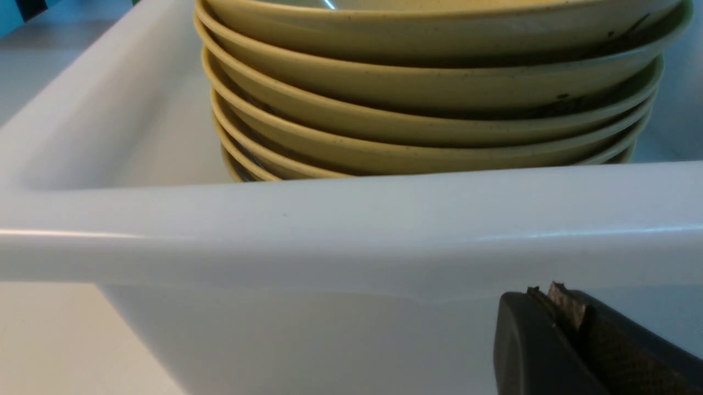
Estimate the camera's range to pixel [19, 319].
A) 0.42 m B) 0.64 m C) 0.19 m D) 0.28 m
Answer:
D
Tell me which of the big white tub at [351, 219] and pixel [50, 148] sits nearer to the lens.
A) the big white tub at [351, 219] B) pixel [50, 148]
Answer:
A
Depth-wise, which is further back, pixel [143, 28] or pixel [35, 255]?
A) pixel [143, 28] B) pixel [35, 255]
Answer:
A
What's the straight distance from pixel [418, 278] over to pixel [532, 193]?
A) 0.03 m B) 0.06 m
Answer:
A
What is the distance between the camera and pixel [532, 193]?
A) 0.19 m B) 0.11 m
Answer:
B
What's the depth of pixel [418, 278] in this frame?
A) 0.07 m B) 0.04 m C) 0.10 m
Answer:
C
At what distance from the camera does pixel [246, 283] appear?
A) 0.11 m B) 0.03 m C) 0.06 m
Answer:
A
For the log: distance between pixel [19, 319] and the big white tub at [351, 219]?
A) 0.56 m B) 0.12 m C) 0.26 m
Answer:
C
